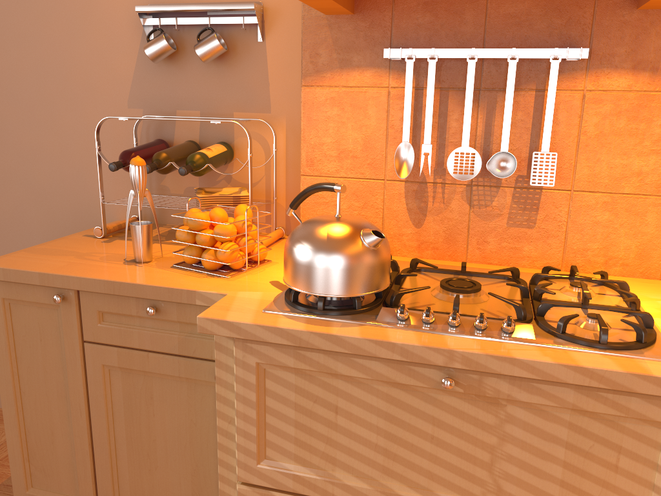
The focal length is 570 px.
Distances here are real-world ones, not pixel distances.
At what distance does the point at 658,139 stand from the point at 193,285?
1207 millimetres

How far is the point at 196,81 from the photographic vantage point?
1885 mm

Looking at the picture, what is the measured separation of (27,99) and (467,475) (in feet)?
6.34

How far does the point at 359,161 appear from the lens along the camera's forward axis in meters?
1.65

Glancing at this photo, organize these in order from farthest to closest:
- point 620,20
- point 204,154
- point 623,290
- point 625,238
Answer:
point 204,154, point 625,238, point 620,20, point 623,290

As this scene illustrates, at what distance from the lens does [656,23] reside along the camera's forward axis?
1376 mm

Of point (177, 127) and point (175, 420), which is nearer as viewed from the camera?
point (175, 420)

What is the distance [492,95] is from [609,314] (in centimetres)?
64

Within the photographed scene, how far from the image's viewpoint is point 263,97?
6.02 feet

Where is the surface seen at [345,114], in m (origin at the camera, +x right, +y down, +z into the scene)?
(0.04, -0.38, 1.63)

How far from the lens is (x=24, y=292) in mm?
1514

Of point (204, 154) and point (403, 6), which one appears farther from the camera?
point (204, 154)

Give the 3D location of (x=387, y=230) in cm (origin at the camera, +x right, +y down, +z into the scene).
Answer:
(17, -5, 167)

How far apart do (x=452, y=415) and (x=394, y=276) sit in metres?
0.42

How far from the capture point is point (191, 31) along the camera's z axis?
1.85m

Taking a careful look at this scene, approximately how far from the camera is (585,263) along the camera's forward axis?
5.08ft

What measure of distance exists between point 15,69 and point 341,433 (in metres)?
1.78

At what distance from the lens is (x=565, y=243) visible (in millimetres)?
1550

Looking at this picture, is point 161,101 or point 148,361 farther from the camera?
point 161,101

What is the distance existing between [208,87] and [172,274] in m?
0.73

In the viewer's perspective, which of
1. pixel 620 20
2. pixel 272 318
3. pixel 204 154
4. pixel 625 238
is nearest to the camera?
pixel 272 318

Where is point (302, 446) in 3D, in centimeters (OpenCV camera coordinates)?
(-6, 42, 123)

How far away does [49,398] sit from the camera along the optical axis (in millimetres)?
1592
